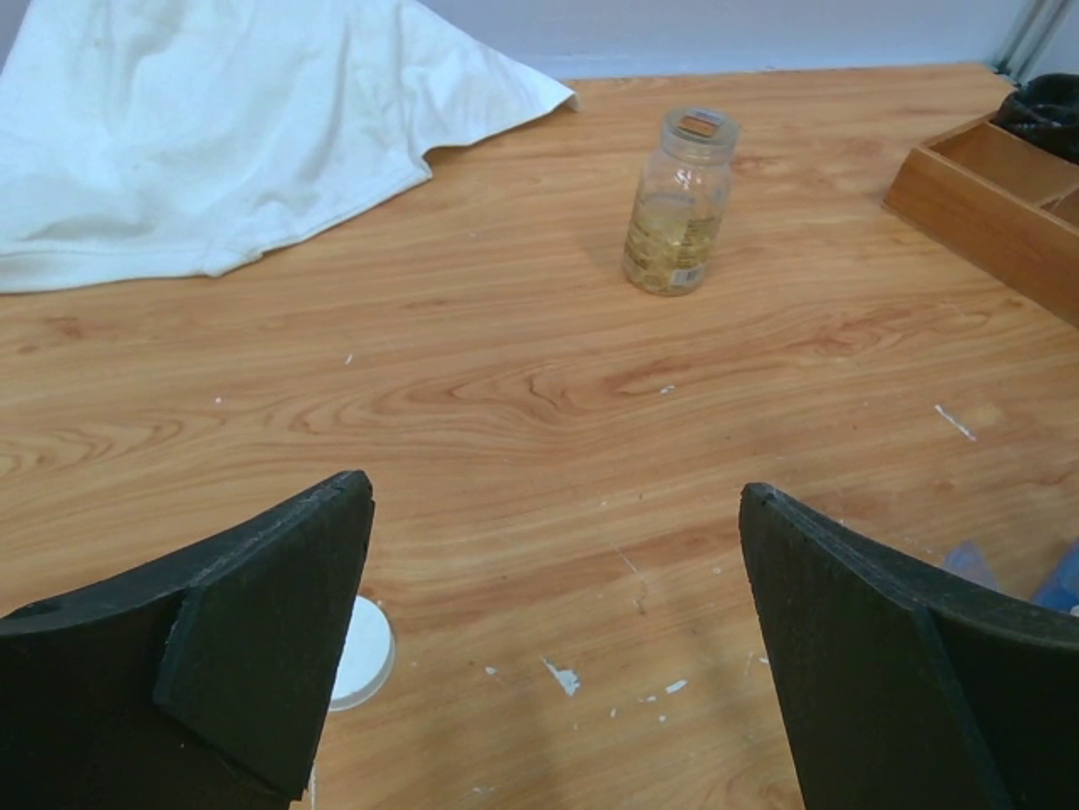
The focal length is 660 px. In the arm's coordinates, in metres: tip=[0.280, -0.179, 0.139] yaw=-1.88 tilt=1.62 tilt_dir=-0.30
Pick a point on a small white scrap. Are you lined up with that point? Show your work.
Small white scrap: pixel (567, 679)
Going straight down, the gripper lands at: (515, 693)
Error right in the picture ≈ 0.019 m
Error up in the picture ≈ 0.006 m
Picture right, in the arm's axes = (cos(yaw), sin(yaw)) = (cos(-1.88), sin(-1.88)) = (-0.304, -0.953)
Picture up, in the arm's axes = (-sin(yaw), cos(yaw)) = (0.953, -0.304)
Move = error right * picture right + error up * picture up = 0.019 * (-0.304, -0.953) + 0.006 * (0.953, -0.304) = (0.000, -0.020) m
Goal = tip + move = (0.280, -0.179) + (0.000, -0.020) = (0.280, -0.199) m
Distance to move = sqrt(0.000^2 + (-0.020)^2) = 0.02000 m
Lined up (within 0.02 m)? 0.02000 >= 0.02, so no
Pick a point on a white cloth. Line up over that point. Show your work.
White cloth: pixel (186, 135)
Going straight down, the gripper lands at: (515, 693)
Error right in the picture ≈ -0.220 m
Error up in the picture ≈ 0.296 m
Picture right, in the arm's axes = (cos(yaw), sin(yaw)) = (cos(-1.88), sin(-1.88)) = (-0.304, -0.953)
Picture up, in the arm's axes = (-sin(yaw), cos(yaw)) = (0.953, -0.304)
Move = error right * picture right + error up * picture up = -0.220 * (-0.304, -0.953) + 0.296 * (0.953, -0.304) = (0.349, 0.120) m
Goal = tip + move = (0.280, -0.179) + (0.349, 0.120) = (0.629, -0.059) m
Distance to move = sqrt(0.349^2 + 0.120^2) = 0.369 m
Lined up to begin with (within 0.02 m)? 0.369 >= 0.02, so no
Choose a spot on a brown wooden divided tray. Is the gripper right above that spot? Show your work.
Brown wooden divided tray: pixel (995, 198)
Going straight down, the gripper lands at: (515, 693)
Error right in the picture ≈ 0.287 m
Error up in the picture ≈ 0.304 m
Picture right, in the arm's axes = (cos(yaw), sin(yaw)) = (cos(-1.88), sin(-1.88)) = (-0.304, -0.953)
Picture up, in the arm's axes = (-sin(yaw), cos(yaw)) = (0.953, -0.304)
Move = error right * picture right + error up * picture up = 0.287 * (-0.304, -0.953) + 0.304 * (0.953, -0.304) = (0.202, -0.366) m
Goal = tip + move = (0.280, -0.179) + (0.202, -0.366) = (0.482, -0.545) m
Distance to move = sqrt(0.202^2 + (-0.366)^2) = 0.418 m
Lined up (within 0.02 m)? 0.418 >= 0.02, so no
